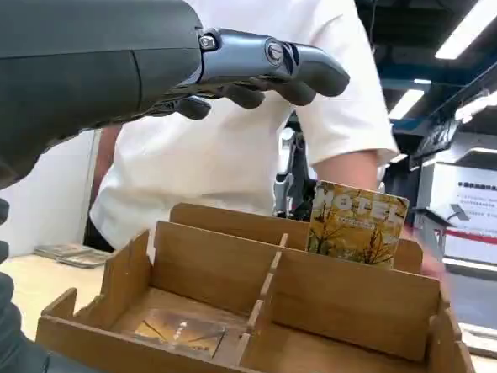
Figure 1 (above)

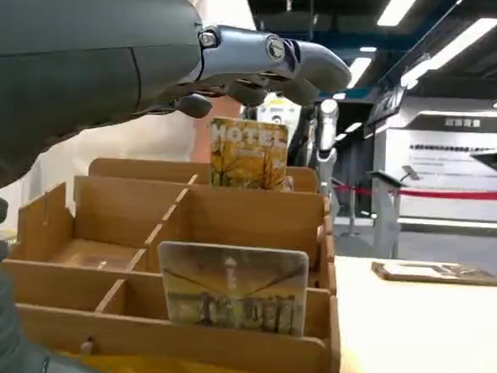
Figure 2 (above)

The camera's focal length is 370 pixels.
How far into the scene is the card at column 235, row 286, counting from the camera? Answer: 13.3cm.
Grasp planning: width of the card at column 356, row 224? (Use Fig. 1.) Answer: 5.4cm.
